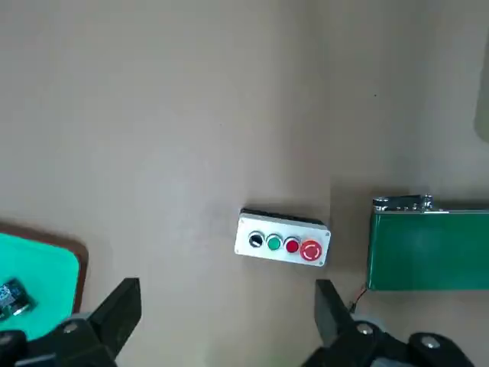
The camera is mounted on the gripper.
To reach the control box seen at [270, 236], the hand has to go right.
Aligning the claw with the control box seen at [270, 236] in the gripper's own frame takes 5 cm right and 9 cm down.
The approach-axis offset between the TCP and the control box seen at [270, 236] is 37 cm.
